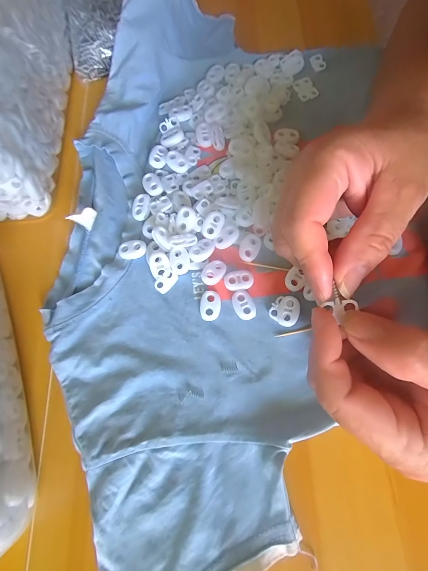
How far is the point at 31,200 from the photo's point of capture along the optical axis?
219 millimetres

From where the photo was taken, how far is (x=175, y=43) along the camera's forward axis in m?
0.273

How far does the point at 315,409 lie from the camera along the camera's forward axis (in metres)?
0.182

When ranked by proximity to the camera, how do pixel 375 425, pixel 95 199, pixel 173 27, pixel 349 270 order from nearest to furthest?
pixel 375 425 → pixel 349 270 → pixel 95 199 → pixel 173 27

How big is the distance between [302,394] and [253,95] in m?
0.250

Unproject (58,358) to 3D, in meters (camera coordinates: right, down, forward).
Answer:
(-0.110, 0.051, 0.196)

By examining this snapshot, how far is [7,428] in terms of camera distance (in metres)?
0.171

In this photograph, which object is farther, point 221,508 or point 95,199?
point 95,199

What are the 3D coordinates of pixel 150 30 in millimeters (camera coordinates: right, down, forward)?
(-59, -236, 257)

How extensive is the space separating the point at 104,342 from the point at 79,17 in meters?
0.302

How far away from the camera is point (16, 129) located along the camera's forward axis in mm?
196

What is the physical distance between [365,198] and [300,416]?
137 mm

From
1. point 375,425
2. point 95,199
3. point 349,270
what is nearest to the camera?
point 375,425

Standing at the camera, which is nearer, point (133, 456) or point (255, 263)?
point (133, 456)

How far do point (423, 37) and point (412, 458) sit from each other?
0.287 m

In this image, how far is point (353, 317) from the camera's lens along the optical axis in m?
0.134

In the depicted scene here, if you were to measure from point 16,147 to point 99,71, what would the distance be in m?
0.144

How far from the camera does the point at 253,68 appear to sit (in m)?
0.272

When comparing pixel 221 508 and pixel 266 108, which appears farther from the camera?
pixel 266 108

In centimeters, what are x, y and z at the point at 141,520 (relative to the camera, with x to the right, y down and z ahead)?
(-4.5, 14.5, 17.2)

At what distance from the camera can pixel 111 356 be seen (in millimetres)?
200

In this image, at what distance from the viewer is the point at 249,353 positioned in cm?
19.9

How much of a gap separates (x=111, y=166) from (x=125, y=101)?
0.215 feet
